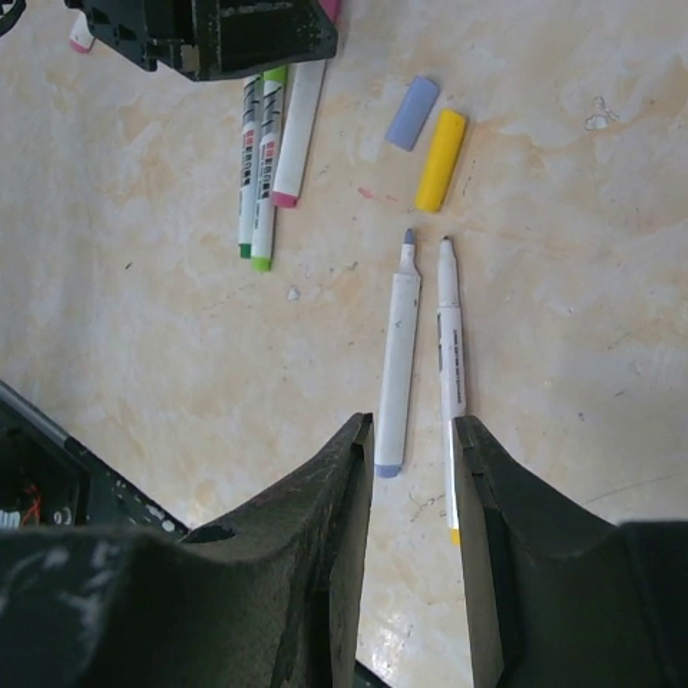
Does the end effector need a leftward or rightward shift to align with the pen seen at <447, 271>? Right
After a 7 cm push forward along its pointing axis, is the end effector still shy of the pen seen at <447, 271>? Yes
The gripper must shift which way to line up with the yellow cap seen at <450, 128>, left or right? Right
